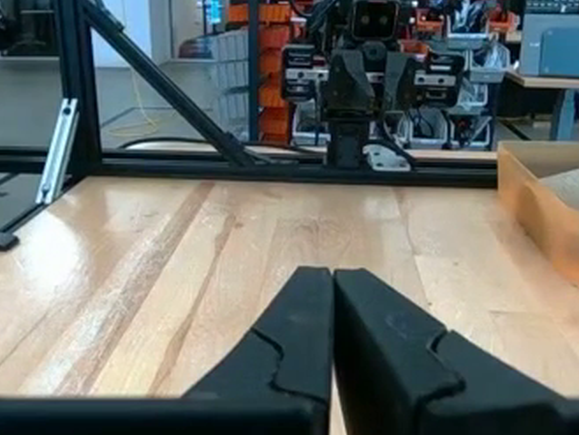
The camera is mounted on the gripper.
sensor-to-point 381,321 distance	3.2 in
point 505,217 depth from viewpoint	25.9 in
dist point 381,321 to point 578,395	13.9 in
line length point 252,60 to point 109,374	102.4 in
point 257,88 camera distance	113.1 in
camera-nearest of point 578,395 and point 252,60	Point 578,395
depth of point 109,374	15.1 in
